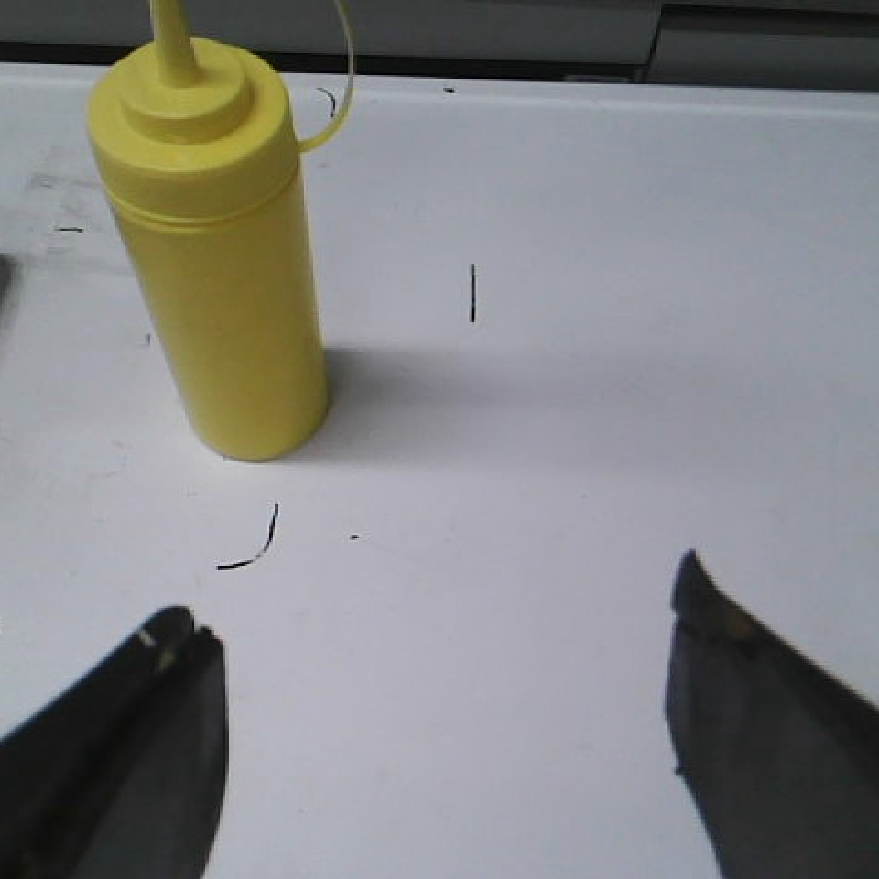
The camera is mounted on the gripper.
Q1. Is the bottle near <191, 127> left or right of the robot hand?
A1. Left

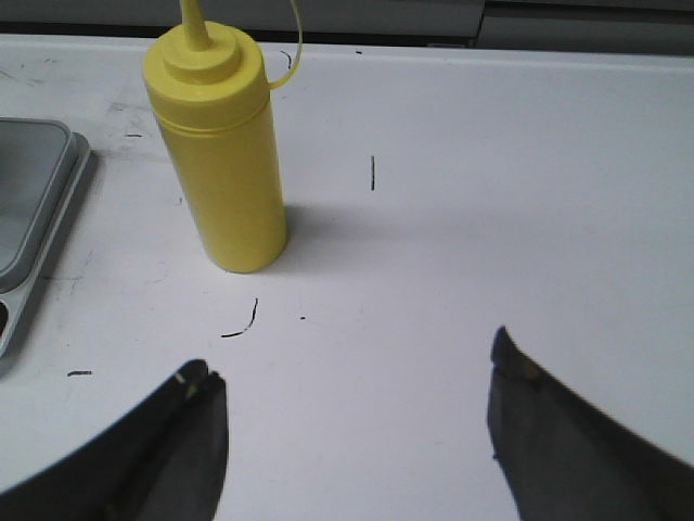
Q2. Is the bottle near <206, 80> left or right of the robot hand?
A2. Left

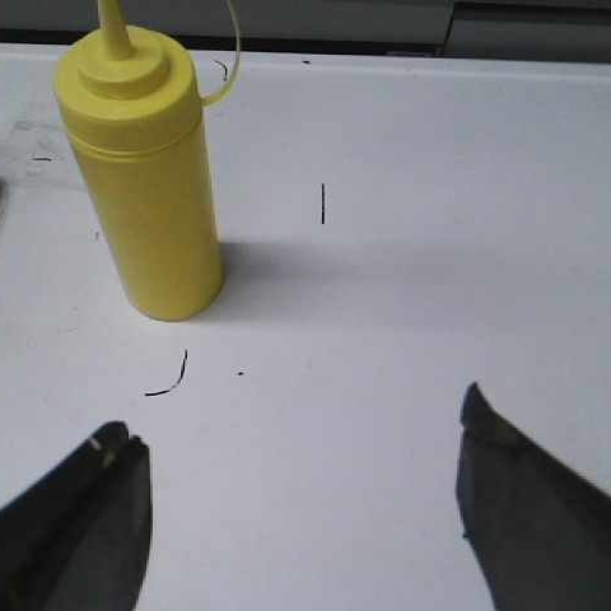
Q3. Is the bottle near <126, 85> left or right of the robot hand?
A3. Left

